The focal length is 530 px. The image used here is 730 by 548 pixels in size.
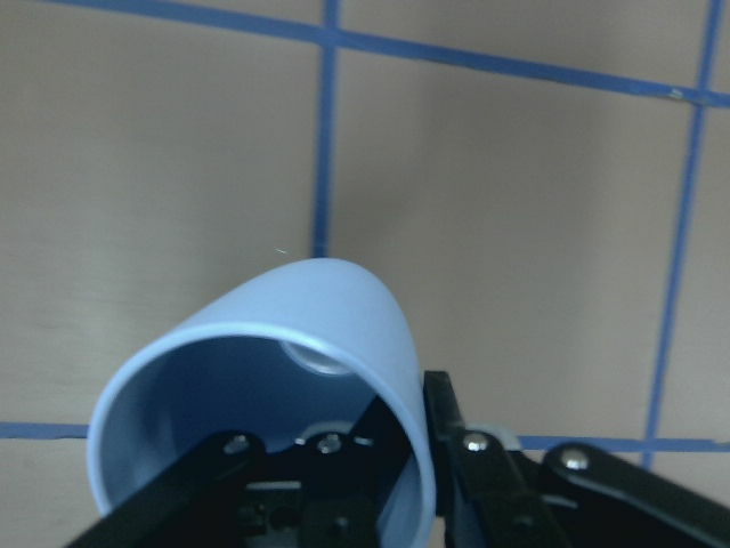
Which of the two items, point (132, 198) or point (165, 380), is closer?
point (165, 380)

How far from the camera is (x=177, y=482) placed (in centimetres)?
9.7

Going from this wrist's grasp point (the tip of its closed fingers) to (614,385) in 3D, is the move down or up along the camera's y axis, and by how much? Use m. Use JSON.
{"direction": "down", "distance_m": 0.040}

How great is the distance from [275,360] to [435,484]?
4.38 inches

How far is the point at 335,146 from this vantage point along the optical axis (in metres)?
0.316

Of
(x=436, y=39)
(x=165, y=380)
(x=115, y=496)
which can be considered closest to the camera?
(x=115, y=496)

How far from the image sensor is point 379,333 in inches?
5.72

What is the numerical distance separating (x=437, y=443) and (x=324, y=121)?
233 mm

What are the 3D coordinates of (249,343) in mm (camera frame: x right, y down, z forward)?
(-48, 27, 205)

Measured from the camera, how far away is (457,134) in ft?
1.073

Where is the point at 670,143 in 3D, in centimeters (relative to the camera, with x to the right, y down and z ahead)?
(19.6, -8.5, 35.2)

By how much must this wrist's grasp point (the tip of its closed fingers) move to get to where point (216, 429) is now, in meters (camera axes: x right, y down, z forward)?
(-0.062, 0.012, 0.011)

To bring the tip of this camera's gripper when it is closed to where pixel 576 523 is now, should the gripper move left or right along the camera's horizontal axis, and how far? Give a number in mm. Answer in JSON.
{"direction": "right", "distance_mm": 27}

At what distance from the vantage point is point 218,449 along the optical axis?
0.345ft

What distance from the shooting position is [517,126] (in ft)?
1.091

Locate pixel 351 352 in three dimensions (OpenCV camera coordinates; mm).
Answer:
(-5, 18, 120)

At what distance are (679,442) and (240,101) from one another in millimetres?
380

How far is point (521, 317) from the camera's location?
13.85 inches

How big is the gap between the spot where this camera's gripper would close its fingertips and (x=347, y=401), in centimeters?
4.5

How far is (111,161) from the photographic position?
0.972ft

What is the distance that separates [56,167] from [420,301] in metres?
0.223

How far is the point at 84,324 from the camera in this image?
12.08 inches

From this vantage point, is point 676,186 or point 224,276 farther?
point 676,186

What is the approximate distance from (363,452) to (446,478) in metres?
0.023

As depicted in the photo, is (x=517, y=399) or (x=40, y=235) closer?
(x=40, y=235)

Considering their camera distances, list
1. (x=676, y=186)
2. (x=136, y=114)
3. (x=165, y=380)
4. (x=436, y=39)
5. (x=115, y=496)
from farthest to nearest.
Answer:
(x=676, y=186) → (x=436, y=39) → (x=136, y=114) → (x=165, y=380) → (x=115, y=496)

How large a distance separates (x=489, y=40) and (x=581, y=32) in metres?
0.060
